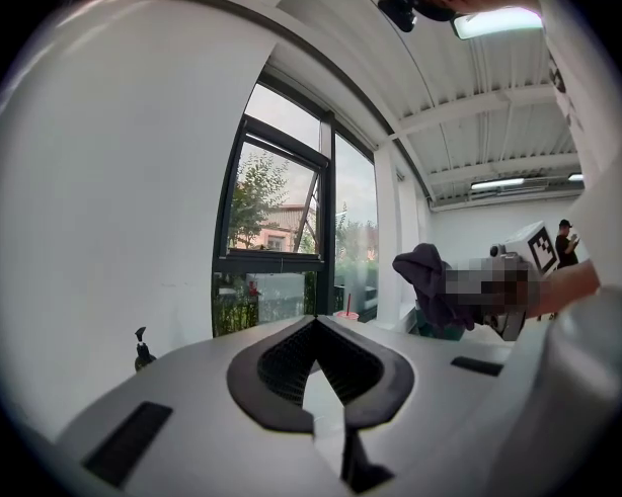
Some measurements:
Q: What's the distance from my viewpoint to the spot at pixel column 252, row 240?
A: 85 centimeters, roughly.
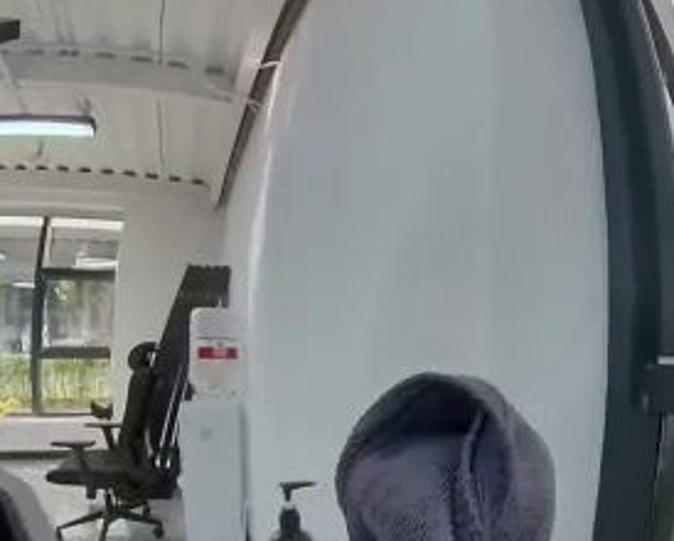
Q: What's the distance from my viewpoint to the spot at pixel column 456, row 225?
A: 39 centimeters, roughly.
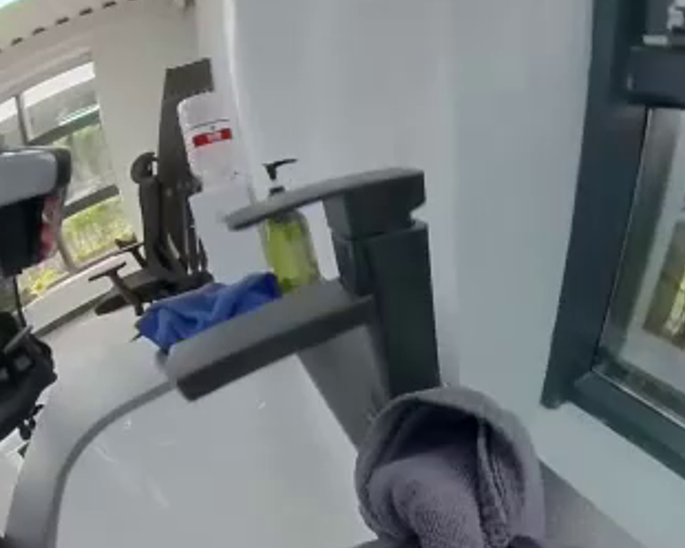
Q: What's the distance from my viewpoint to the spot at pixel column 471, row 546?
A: 7 centimeters, roughly.
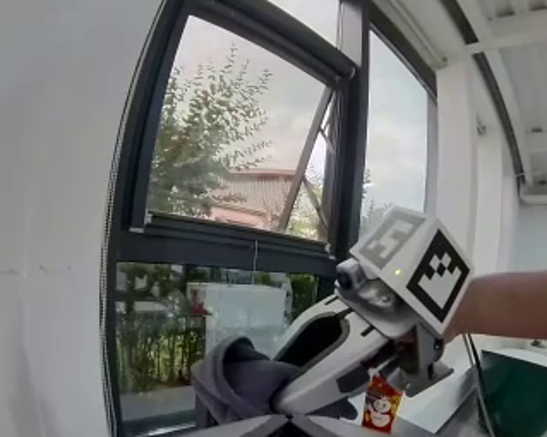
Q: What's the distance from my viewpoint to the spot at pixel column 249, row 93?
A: 89 centimeters, roughly.
